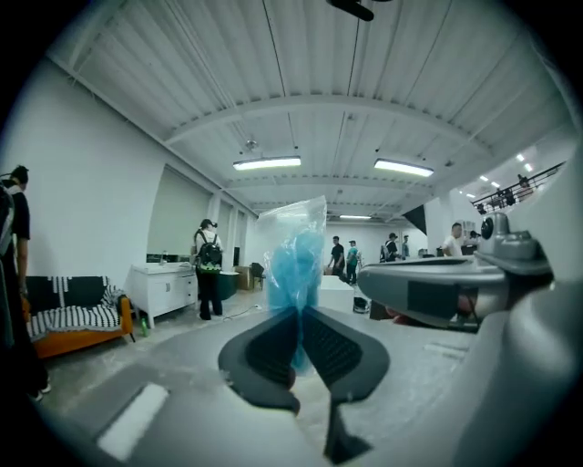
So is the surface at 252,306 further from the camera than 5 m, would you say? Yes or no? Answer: no
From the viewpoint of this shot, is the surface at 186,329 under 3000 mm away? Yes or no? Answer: yes
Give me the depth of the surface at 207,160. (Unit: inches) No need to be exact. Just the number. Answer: 86
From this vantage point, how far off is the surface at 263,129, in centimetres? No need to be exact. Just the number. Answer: 163
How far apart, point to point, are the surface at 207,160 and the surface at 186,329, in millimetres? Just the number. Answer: 2862
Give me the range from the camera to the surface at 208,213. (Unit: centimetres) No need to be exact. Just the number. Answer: 297
